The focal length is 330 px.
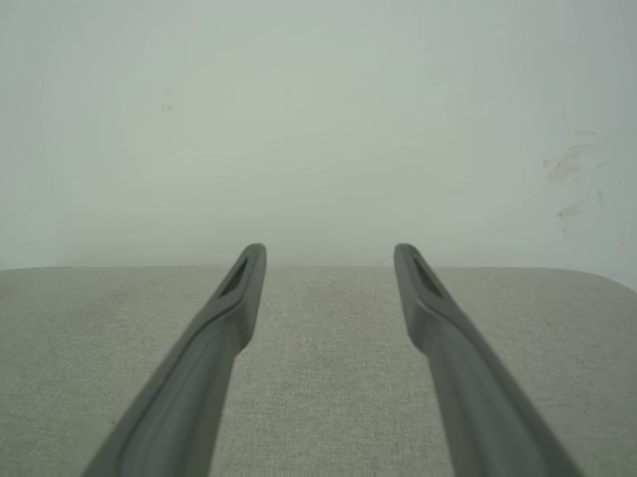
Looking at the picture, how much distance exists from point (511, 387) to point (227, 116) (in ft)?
2.073

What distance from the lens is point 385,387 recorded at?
273 millimetres

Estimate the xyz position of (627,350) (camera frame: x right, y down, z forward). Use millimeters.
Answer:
(301, 110, 296)

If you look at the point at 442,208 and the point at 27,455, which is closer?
the point at 27,455

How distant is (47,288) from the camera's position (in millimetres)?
484

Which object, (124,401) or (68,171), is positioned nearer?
(124,401)

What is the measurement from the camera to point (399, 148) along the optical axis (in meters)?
0.581

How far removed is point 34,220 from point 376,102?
826 mm

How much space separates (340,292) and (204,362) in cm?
35.0

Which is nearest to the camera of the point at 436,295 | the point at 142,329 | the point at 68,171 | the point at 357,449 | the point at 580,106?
the point at 436,295

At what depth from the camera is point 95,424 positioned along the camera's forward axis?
259mm

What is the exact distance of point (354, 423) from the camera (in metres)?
0.245

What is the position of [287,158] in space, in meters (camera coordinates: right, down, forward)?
(-0.059, -0.154, 0.616)

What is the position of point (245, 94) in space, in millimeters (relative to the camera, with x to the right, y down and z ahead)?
(-131, -260, 580)

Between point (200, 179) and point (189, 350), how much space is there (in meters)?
0.639

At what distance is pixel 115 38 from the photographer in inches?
22.43

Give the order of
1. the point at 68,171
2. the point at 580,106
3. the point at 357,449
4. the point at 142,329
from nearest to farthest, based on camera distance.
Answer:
the point at 357,449, the point at 142,329, the point at 580,106, the point at 68,171

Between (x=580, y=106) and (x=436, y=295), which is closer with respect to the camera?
(x=436, y=295)

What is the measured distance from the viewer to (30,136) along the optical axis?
67.1 centimetres

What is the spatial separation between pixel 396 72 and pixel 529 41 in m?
0.211

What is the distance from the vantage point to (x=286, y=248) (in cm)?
69.4

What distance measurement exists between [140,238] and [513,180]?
78.6 cm

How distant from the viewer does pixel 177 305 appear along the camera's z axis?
40.9 cm
